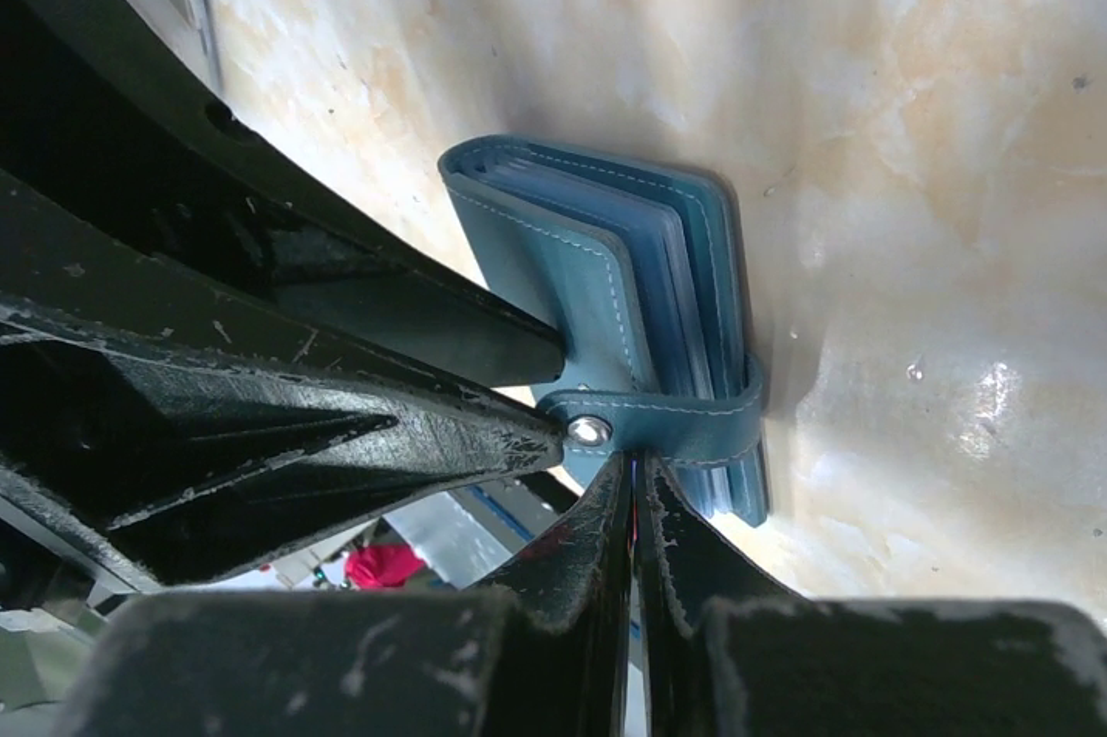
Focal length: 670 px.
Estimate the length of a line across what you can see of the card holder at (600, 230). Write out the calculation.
True size: about 9.8 cm
Edge pixels: (568, 146), (720, 512)
Size in pixels = sqrt((720 - 568)^2 + (512 - 146)^2) = 396 px
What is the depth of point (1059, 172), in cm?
8.3
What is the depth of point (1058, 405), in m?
0.102
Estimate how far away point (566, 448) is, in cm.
14.7
